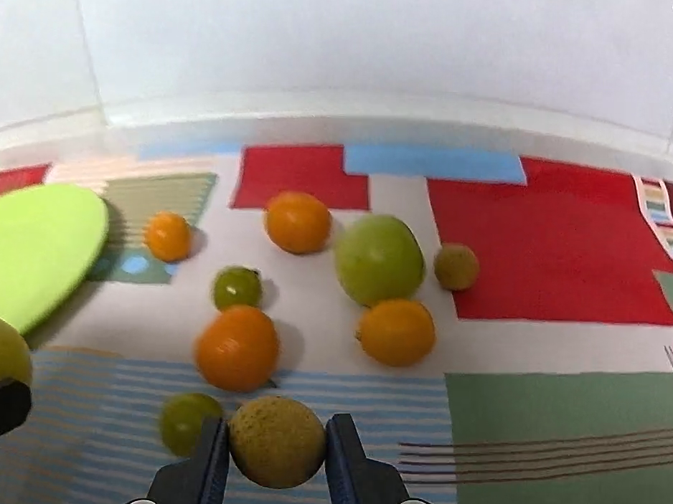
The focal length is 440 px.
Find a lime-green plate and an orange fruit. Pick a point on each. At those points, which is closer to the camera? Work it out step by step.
Lime-green plate: pixel (16, 253), depth: about 30.8 cm
Orange fruit: pixel (235, 350), depth: about 19.0 cm
Compare the depths: 19.0 < 30.8
Closer to the camera: orange fruit
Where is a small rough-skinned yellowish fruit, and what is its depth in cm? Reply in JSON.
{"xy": [275, 434], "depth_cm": 10.9}
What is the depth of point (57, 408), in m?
0.208
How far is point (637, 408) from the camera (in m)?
0.174
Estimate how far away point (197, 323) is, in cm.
24.5
